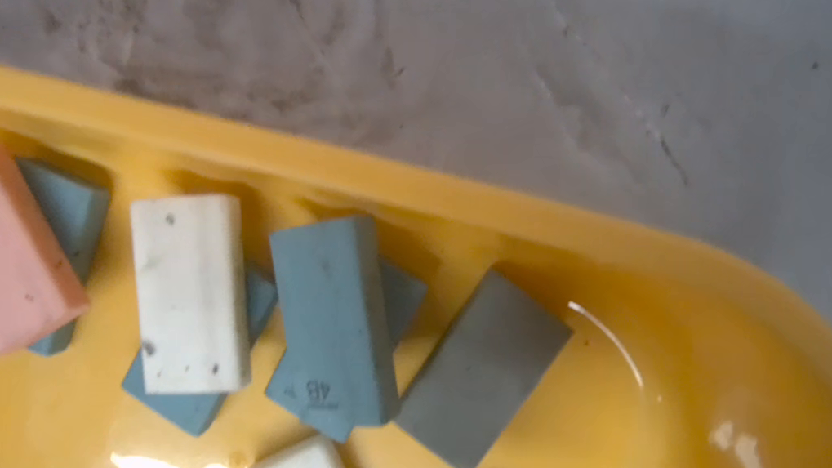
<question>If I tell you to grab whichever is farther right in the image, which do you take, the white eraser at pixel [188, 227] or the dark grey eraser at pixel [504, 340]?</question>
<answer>The dark grey eraser.</answer>
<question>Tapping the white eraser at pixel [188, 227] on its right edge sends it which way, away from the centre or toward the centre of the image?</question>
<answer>Away from the centre.</answer>
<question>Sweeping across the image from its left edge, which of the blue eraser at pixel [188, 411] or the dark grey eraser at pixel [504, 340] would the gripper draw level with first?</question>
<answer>The blue eraser.</answer>
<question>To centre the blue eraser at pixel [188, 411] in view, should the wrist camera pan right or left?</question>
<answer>Left.</answer>
